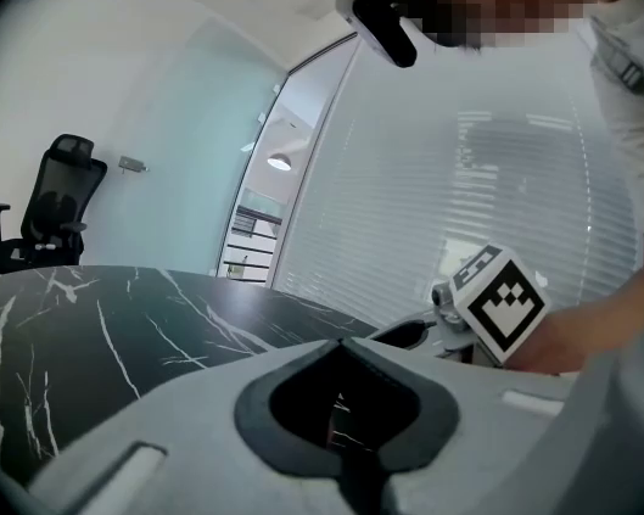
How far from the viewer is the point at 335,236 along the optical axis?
62.4 centimetres

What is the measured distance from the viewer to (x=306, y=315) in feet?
1.316

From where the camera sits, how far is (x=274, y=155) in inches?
77.03

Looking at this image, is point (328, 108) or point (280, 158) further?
point (280, 158)

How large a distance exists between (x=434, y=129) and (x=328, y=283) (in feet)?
1.974

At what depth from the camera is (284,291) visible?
2.487 feet

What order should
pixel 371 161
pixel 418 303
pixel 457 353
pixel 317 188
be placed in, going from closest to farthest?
1. pixel 457 353
2. pixel 418 303
3. pixel 371 161
4. pixel 317 188

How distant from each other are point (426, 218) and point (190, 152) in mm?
1630

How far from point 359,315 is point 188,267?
4.953ft

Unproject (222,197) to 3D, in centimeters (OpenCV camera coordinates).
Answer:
(-85.3, -49.9, 144.2)

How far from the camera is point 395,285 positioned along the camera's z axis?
476 mm

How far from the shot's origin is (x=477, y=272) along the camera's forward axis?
0.132m

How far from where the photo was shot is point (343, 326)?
389 millimetres

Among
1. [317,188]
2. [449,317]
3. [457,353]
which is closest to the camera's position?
[457,353]

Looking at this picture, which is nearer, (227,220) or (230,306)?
(230,306)

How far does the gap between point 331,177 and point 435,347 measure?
0.663 meters

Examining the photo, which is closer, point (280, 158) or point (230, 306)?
point (230, 306)

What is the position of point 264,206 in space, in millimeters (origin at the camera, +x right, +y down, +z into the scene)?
(-663, -584, 2050)

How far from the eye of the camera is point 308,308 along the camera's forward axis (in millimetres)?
442

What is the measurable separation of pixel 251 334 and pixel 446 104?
79.2 centimetres

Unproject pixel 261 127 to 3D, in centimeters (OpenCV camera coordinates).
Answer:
(-57.9, -118.1, 144.8)

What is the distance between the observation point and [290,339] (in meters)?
0.299

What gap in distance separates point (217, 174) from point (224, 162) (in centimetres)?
11.9
